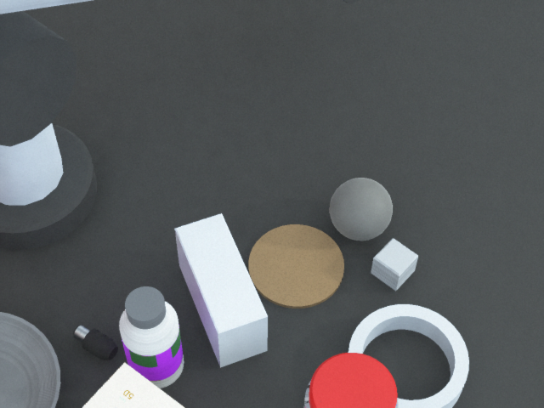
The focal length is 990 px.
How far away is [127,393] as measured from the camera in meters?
0.744

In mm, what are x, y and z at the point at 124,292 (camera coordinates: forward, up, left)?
(870, -78, 130)

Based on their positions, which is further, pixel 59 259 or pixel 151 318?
pixel 59 259

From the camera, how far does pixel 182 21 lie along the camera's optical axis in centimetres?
106.1

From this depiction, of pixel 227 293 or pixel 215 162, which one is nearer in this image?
pixel 227 293

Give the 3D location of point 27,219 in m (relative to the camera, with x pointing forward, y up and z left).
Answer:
(0.871, -0.014, 0.215)

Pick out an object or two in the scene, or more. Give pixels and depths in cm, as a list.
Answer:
- ball [360,209]: 86.1 cm
- bottle [151,337]: 75.4 cm

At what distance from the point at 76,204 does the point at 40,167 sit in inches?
1.97

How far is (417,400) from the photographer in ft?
2.588

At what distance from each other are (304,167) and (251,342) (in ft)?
0.687

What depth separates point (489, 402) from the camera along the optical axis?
0.814 m

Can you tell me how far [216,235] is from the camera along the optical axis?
2.724ft

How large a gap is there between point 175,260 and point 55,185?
127mm

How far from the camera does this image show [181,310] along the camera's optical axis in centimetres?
86.0

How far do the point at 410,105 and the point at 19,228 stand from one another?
1.318 feet

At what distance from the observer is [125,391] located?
745 mm

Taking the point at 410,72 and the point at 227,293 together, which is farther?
the point at 410,72

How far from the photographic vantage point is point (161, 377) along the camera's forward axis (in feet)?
2.635
